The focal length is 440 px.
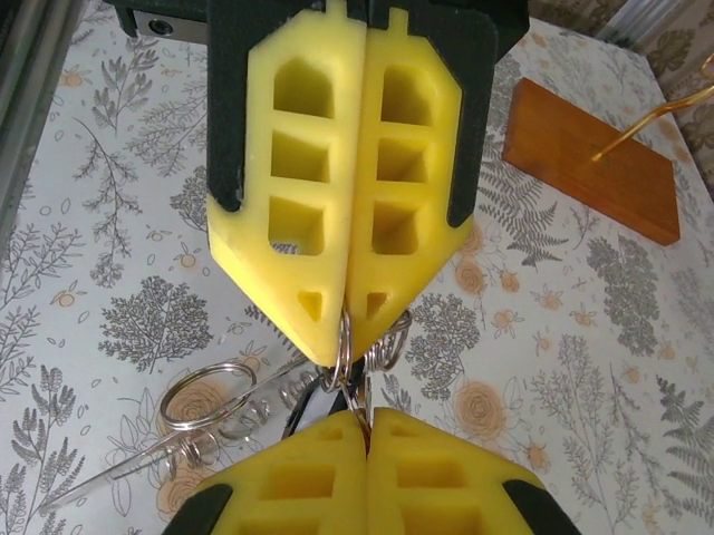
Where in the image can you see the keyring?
(344,340)

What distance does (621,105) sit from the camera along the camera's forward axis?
565 mm

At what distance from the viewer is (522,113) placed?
1.489 feet

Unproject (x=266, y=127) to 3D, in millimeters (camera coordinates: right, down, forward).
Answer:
(-16, -23, 72)

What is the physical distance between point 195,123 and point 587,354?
1.222ft

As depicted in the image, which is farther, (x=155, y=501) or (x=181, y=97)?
(x=181, y=97)

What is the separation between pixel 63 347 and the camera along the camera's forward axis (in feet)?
0.80

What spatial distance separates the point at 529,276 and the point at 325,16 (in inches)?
13.80

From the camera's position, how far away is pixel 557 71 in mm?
545

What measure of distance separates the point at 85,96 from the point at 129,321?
17.6cm

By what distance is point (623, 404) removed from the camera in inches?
14.20

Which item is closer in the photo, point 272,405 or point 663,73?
point 272,405

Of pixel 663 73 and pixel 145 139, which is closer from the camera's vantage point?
pixel 145 139

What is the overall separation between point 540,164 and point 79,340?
1.352ft

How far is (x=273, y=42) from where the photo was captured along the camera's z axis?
0.07 metres

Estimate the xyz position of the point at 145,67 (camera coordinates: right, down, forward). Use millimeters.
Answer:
(-169, -158, 340)

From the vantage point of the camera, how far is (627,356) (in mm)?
384

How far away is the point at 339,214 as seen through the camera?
78mm
